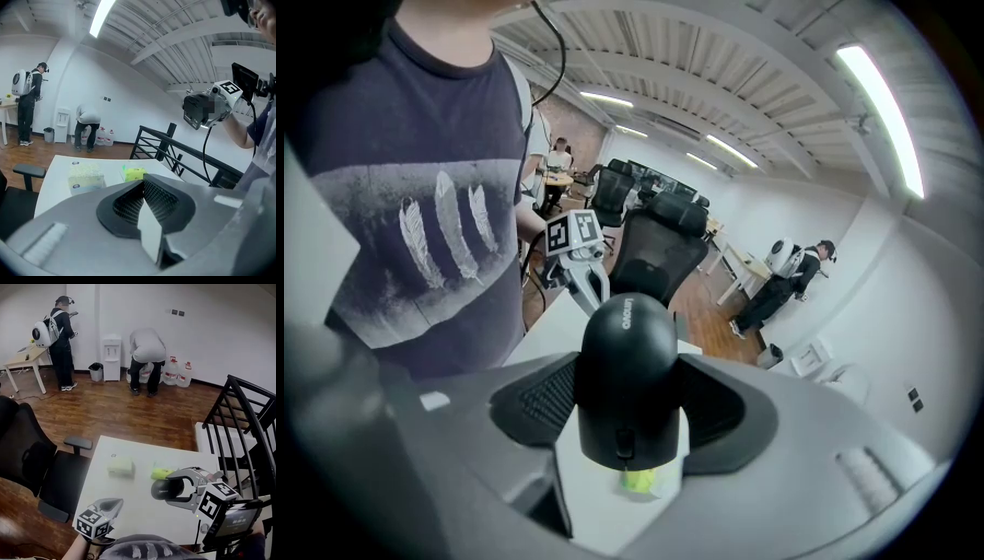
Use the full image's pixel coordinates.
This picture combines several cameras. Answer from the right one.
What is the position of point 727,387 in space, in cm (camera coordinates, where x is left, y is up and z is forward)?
(-4.5, -5.3, 6.4)

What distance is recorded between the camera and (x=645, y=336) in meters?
0.099

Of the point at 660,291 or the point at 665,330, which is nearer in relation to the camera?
the point at 665,330

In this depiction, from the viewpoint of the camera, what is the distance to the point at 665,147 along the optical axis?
4.101m

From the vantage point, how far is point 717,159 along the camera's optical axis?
397.1 centimetres

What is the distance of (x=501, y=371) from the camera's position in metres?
0.063

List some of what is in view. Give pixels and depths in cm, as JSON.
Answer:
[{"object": "mouse", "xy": [626, 373], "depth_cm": 9.3}]

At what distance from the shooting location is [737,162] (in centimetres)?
349.2

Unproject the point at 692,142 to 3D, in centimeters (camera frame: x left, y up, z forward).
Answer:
(-154.3, 352.2, 347.1)

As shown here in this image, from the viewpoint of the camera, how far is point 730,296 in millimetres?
2560

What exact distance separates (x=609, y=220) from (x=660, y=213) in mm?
1256

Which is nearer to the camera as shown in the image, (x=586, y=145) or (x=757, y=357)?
(x=757, y=357)

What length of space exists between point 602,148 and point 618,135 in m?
0.659

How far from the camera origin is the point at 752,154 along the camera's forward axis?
2617 millimetres

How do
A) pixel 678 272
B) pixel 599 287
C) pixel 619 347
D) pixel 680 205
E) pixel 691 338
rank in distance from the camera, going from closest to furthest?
pixel 619 347 → pixel 599 287 → pixel 680 205 → pixel 678 272 → pixel 691 338

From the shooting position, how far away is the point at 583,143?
12.382 ft

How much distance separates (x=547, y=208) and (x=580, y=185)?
141.5cm

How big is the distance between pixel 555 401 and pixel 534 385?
0.027 meters
